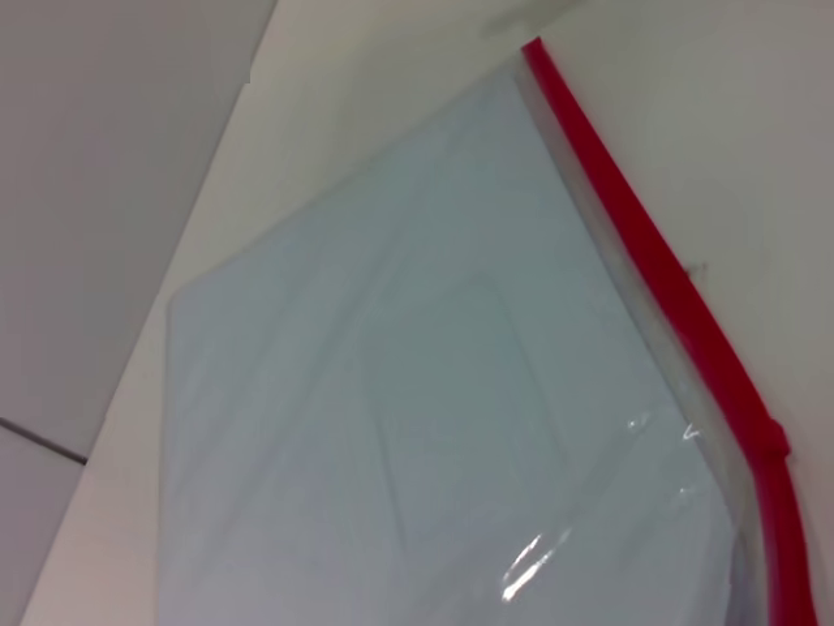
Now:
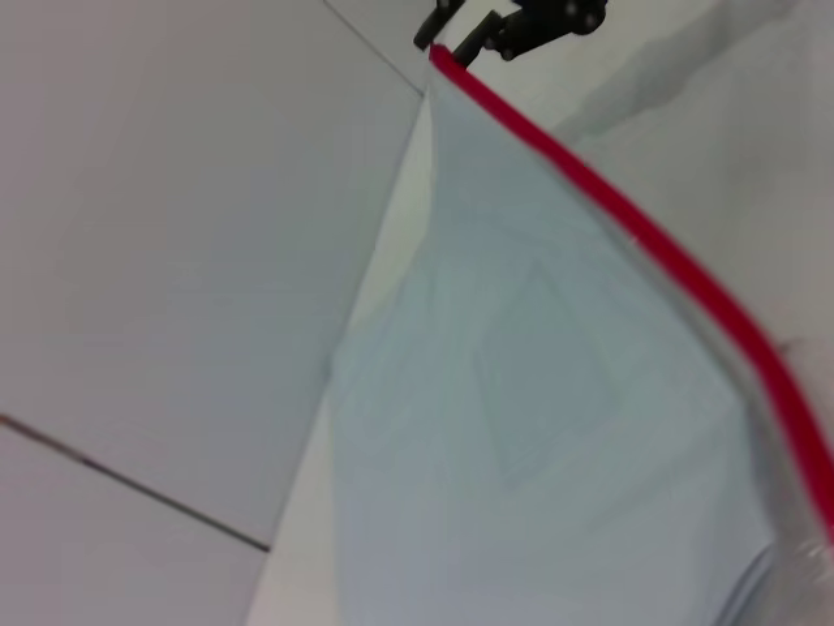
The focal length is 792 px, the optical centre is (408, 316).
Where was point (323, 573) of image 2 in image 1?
[158, 488]
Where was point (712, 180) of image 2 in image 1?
[620, 84]
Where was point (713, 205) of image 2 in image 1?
[620, 112]
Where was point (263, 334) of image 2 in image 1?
[89, 212]
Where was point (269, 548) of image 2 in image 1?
[85, 460]
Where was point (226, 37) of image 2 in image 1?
out of view
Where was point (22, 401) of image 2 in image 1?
out of view
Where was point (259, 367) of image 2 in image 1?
[84, 251]
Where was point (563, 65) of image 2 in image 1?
out of view
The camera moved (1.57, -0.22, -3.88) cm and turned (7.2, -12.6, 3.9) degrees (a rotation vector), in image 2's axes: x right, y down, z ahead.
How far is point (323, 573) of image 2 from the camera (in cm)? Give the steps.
In image 1: (158, 488)
Lens distortion: small
Without the rotation = (158, 488) rotated by (-7.2, 12.6, -3.9) degrees = (350, 597)
Parallax in x = 350 - 323 = 27 px
Pixels from centre = 350 - 408 = -58 px
Depth = (focal length · move right - pixels from centre · move ahead) / parallax = (792 · 1.57 - (-58) · (-3.88)) / 27 = (1243.44 - 225.04) / 27 = 1018.4 / 27 = 37.7 cm
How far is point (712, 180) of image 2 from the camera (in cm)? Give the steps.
In image 1: (620, 84)
Lens distortion: small
Without the rotation = (620, 84) rotated by (-7.2, 12.6, -3.9) degrees = (797, 153)
Parallax in x = 797 - 712 = 85 px
Pixels from centre = 797 - 408 = 389 px
Depth = (focal length · move right - pixels from centre · move ahead) / parallax = (792 · 1.57 - 389 · (-3.88)) / 85 = (1243.44 - (-1509.32)) / 85 = 2752.76 / 85 = 32.4 cm
